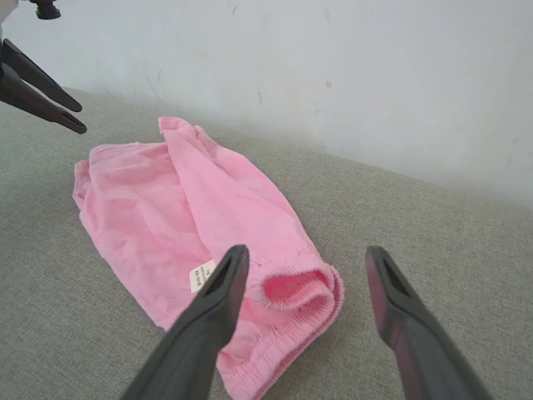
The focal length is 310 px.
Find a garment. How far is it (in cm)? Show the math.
Position in the image: (173, 209)
Opposite edges: (142, 308), (269, 180)
Size in pixels = sqrt((269 - 142)^2 + (308 - 180)^2) = 180 px
Actual size: about 15.8 cm
Depth = focal length * actual size / size in pixels = 310 * 15.8 / 180 = 27.2 cm
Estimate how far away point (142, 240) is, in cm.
26.1
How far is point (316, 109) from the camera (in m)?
0.479
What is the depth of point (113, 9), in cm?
49.0
